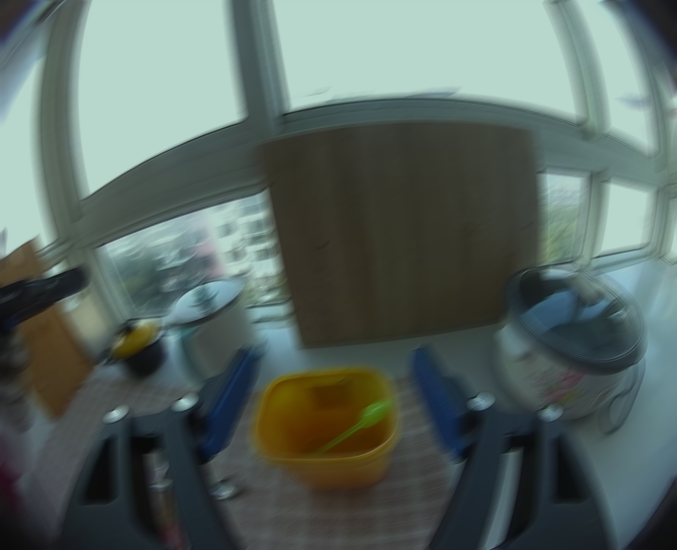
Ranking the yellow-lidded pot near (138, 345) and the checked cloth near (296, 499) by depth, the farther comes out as the yellow-lidded pot.
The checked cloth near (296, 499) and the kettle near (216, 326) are 313 millimeters apart.
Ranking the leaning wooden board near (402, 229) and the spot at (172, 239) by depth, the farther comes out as the spot at (172, 239).
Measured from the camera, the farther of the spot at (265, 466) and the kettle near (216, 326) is the kettle near (216, 326).
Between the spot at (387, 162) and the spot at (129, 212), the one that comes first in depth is the spot at (387, 162).
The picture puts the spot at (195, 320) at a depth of 403 millimeters.
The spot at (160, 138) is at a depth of 436 millimeters.
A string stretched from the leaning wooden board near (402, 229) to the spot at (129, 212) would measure 629 millimeters.
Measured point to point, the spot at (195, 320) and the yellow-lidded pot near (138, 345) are 236 millimeters apart.
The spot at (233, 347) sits 457 millimeters from the camera.
